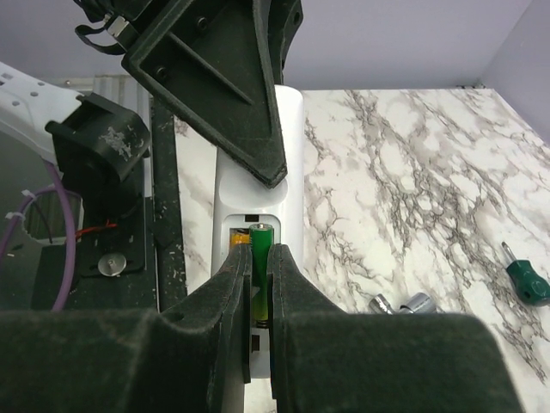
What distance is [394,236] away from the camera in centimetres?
46.9

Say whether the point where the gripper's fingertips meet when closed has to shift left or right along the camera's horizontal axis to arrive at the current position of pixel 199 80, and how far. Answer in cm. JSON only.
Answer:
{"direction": "left", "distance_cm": 3.0}

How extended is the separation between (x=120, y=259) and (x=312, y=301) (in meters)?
0.356

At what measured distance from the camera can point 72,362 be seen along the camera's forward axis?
3.1 centimetres

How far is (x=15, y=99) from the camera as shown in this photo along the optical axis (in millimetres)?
308

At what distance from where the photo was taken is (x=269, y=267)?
115mm

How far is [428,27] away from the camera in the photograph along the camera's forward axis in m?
0.659

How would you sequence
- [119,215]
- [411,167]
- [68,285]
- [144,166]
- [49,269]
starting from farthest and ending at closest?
1. [411,167]
2. [144,166]
3. [119,215]
4. [49,269]
5. [68,285]

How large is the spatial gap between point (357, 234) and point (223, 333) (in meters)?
0.408

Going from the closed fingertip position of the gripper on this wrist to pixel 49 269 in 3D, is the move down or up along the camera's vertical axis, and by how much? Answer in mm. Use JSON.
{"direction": "down", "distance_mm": 49}

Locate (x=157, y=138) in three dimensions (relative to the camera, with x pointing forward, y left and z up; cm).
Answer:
(52.9, 18.8, 11.0)

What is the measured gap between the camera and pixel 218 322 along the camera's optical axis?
0.229ft

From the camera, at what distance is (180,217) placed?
44.6cm

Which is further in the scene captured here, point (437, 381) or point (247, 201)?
point (247, 201)

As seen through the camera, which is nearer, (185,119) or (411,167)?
(185,119)

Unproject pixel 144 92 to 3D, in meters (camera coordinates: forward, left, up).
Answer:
(0.580, 0.229, 0.200)

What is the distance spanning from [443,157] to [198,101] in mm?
544

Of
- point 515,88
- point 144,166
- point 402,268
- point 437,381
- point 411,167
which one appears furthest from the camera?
point 515,88

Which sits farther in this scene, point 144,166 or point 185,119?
point 144,166

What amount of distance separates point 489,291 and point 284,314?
0.464m

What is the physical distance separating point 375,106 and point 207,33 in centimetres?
55.4

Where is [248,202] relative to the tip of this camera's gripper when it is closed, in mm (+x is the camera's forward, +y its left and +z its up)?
(7, 7, 22)

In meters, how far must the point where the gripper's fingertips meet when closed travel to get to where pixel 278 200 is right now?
0.025

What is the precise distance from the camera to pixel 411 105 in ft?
2.206

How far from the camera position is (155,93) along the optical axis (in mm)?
152

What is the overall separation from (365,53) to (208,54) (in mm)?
600

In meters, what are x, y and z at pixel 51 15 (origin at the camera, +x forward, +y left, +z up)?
(0.497, 0.337, 0.287)
